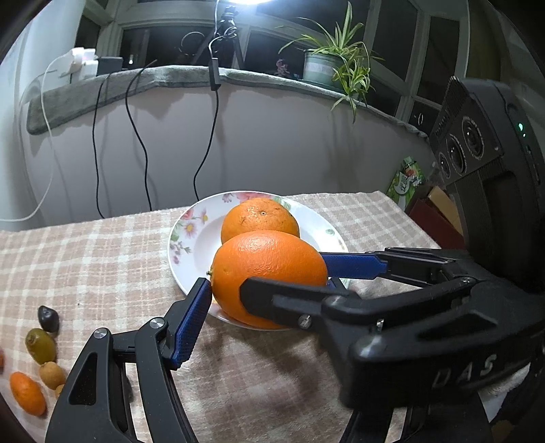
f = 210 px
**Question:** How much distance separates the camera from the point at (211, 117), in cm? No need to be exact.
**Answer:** 36 cm, roughly.

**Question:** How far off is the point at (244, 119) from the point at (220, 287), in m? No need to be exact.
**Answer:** That's roughly 0.38 m.

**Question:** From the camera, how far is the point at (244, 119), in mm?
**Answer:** Around 395 mm.

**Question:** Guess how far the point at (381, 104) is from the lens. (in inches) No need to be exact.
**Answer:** About 56 in from the camera.

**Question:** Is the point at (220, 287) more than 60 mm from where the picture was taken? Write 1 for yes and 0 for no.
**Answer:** 1

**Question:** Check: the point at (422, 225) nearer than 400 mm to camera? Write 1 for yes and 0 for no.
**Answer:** 0

